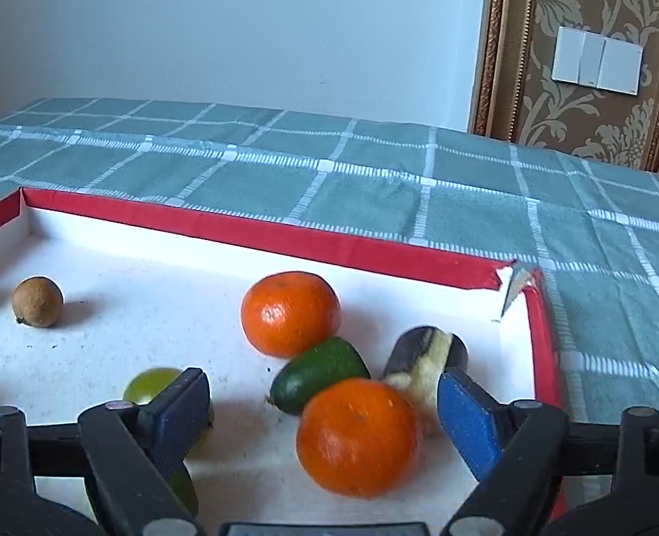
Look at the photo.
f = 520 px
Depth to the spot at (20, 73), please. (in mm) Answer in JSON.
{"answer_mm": 762}
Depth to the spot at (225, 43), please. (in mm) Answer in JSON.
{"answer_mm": 769}
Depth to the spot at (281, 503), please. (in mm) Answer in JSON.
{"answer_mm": 176}
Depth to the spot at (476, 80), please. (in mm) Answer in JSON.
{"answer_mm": 733}
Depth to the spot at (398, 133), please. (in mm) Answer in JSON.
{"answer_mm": 551}
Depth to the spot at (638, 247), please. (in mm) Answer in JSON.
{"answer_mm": 367}
